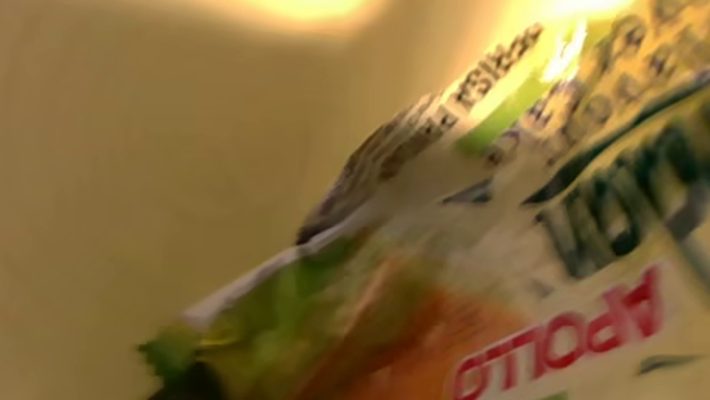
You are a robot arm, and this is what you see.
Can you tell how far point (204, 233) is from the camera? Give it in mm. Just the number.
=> 97
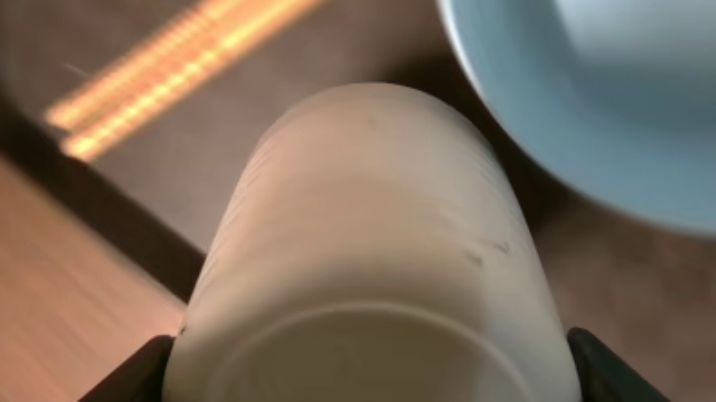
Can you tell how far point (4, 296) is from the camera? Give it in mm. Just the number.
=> 246
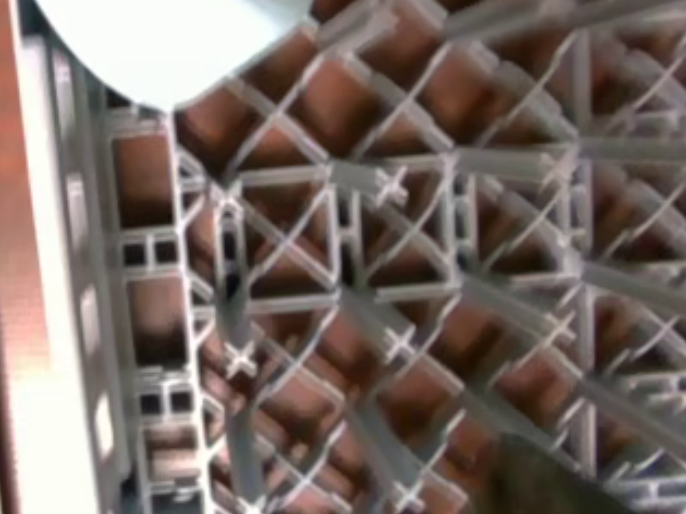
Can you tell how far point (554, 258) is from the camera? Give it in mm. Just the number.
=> 330
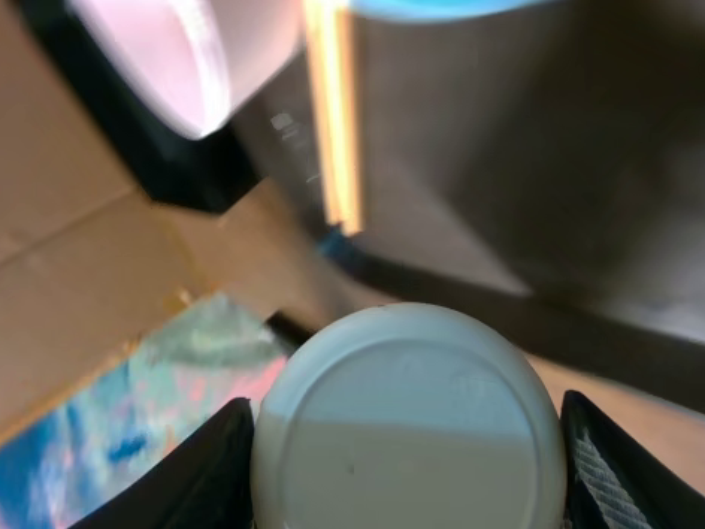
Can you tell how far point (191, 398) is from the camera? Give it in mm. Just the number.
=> 917
